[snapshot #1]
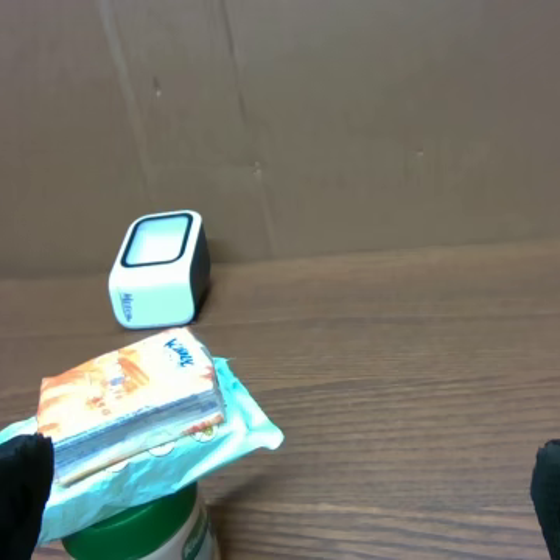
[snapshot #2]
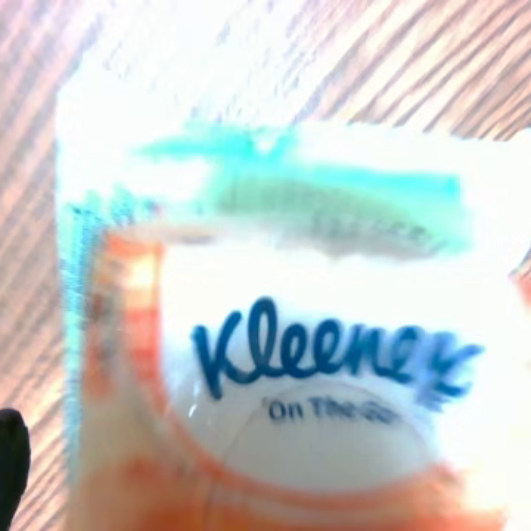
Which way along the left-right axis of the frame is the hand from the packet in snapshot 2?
Left.
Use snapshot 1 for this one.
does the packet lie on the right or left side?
Left.
